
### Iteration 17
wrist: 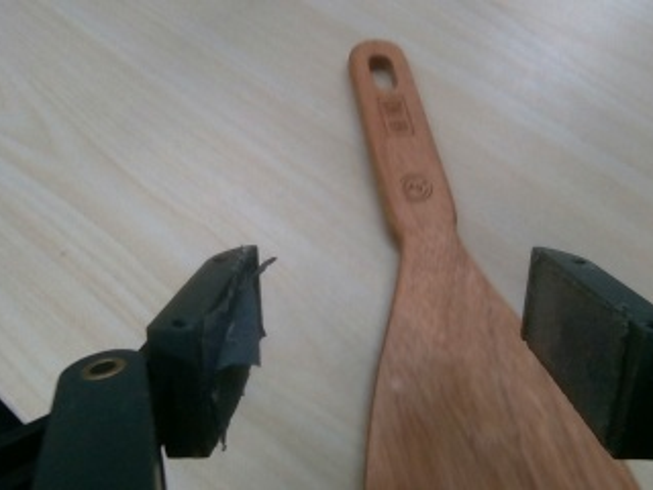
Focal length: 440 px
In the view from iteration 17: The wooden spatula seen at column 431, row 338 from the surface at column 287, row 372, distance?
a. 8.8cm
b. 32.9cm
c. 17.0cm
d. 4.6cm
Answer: d

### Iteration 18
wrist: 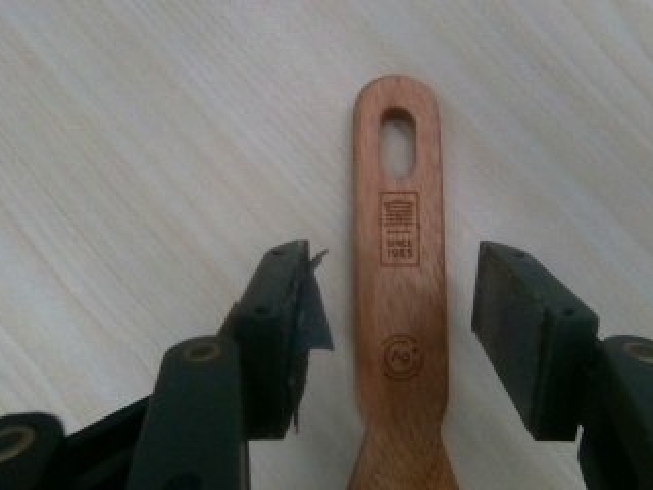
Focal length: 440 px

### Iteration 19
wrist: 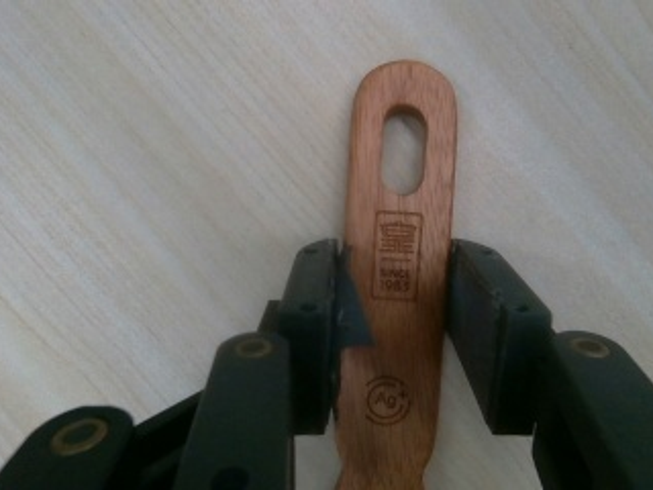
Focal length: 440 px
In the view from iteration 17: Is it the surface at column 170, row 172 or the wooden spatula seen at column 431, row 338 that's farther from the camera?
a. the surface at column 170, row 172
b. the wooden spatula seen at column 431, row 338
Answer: a
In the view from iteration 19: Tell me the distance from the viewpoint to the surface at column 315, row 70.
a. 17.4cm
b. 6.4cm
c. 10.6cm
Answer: c
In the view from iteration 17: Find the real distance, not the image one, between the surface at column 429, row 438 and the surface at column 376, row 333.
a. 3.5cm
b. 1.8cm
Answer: a
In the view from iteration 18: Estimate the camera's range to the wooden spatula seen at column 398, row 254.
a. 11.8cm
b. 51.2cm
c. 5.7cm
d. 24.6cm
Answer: a
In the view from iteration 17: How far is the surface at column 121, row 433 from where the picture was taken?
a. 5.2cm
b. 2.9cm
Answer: a
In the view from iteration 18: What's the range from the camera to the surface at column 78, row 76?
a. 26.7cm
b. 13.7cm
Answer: b
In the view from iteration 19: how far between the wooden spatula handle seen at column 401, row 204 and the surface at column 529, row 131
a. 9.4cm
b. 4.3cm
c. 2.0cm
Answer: b
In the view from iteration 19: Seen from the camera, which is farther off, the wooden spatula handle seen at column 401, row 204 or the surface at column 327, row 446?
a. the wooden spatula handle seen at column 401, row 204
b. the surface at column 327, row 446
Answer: b
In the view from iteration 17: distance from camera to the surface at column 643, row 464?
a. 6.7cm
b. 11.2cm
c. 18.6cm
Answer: b
